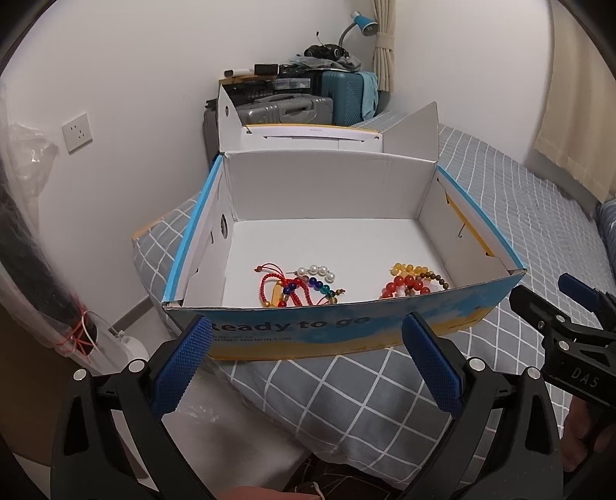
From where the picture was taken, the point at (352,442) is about 176 millimetres away.
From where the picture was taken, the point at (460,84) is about 777 millimetres away.
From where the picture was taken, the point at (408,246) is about 354 millimetres away.
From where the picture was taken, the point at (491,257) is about 225 millimetres away.
